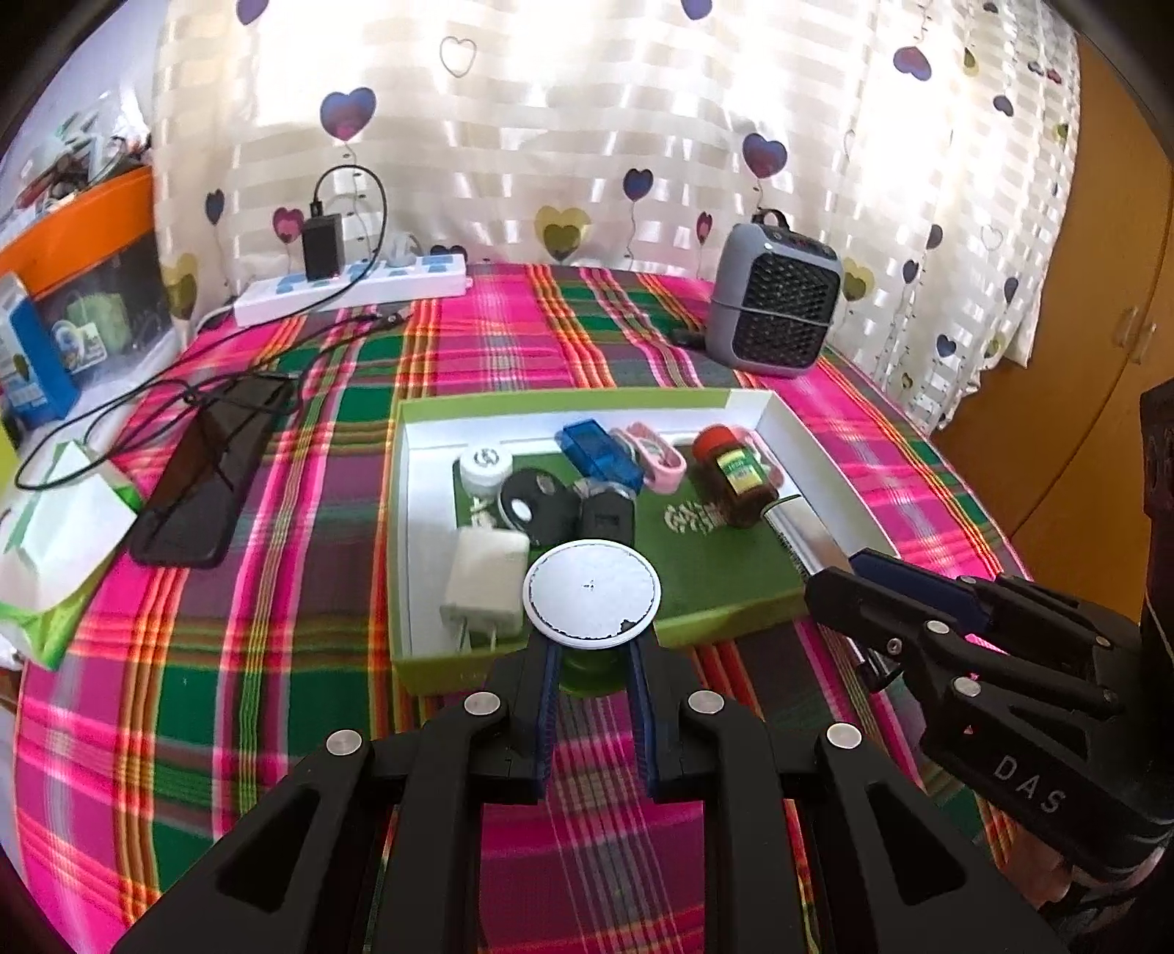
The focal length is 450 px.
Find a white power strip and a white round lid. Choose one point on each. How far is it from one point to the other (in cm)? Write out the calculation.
White power strip: pixel (434, 276), depth ≈ 39.0 cm
White round lid: pixel (588, 594), depth ≈ 10.7 cm
Offset across the image ≈ 28.5 cm
Depth offset = 39.0 − 10.7 = 28.3 cm
Distance = √(offset across the image² + depth offset²) = √(28.5² + 28.3²) = 40.2 cm
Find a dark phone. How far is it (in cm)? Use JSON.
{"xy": [205, 488], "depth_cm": 19.3}
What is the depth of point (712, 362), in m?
0.369
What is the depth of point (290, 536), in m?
0.194
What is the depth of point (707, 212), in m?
0.496
